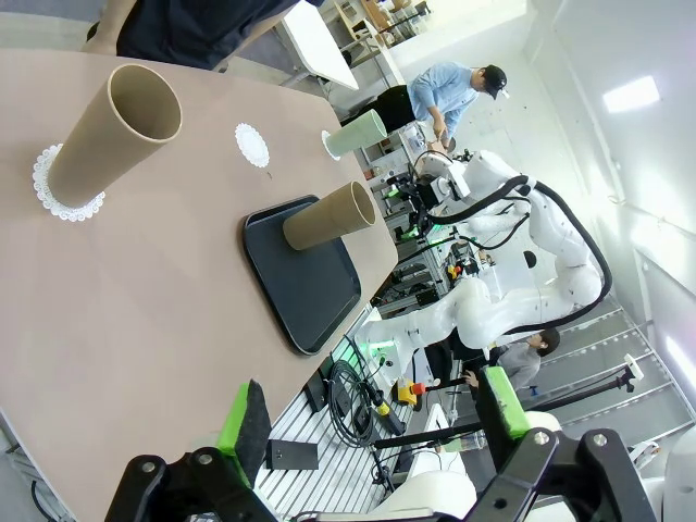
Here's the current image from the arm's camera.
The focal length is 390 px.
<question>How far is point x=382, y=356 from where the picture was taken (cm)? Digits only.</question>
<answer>116.3</answer>
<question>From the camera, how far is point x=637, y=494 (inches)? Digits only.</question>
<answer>2.4</answer>
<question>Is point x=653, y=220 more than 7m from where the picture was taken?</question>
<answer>No</answer>
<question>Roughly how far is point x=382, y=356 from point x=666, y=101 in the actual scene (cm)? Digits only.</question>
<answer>301.4</answer>
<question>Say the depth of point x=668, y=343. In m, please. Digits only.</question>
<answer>3.146</answer>
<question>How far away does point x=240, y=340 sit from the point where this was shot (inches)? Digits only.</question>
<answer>21.1</answer>
